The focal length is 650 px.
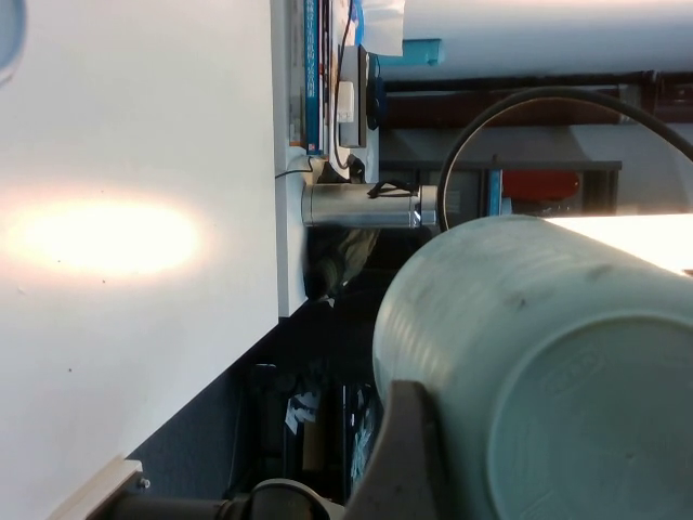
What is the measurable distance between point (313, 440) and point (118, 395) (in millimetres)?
2207

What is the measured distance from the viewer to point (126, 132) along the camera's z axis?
1.849ft

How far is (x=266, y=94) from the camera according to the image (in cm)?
102.0

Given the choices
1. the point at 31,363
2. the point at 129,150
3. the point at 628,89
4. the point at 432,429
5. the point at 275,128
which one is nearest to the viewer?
the point at 432,429

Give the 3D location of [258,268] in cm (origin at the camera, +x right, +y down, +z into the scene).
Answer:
(-12.5, -0.1, 96.4)

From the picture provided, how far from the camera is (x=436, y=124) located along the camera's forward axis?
12.040ft

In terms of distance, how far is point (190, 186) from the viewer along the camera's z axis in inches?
27.81

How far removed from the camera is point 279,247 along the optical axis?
3.689 ft

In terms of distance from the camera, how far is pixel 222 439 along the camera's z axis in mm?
2221

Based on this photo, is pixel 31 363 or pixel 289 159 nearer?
pixel 31 363

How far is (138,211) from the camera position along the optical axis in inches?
23.00

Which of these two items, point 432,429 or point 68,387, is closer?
point 432,429

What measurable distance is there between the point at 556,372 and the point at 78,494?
0.472m

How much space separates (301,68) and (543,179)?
243.6 centimetres

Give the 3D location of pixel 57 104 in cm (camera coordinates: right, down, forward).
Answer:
(-20.1, -11.6, 46.6)

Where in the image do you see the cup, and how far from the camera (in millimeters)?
[541, 356], 98 millimeters

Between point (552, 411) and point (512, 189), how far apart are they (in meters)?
3.364

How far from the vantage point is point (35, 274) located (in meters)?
0.439
